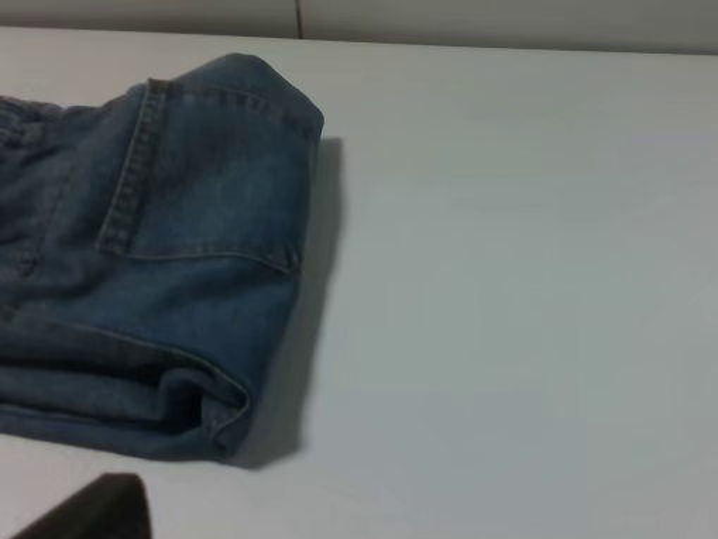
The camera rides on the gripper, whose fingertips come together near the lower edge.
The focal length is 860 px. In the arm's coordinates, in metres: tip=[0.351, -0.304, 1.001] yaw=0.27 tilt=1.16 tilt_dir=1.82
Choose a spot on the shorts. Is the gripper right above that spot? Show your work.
Shorts: at (157, 275)
Spot straight below the gripper: below the picture
Gap right in the picture ≈ -0.138 m
Gap up in the picture ≈ 0.265 m
Picture right, in the arm's axes = (cos(yaw), sin(yaw)) = (cos(0.27), sin(0.27)) = (0.964, 0.267)
Picture up, in the arm's axes = (-sin(yaw), cos(yaw)) = (-0.267, 0.964)
Move = gap right × picture right + gap up × picture up = -0.138 × (0.964, 0.267) + 0.265 × (-0.267, 0.964) = (-0.204, 0.219) m
Target = tip + move = (0.351, -0.304) + (-0.204, 0.219) = (0.147, -0.085) m
Distance to move = √((-0.204)² + 0.219²) = 0.299 m
Lined up (within 0.02 m)? 0.299 ≥ 0.02, so no
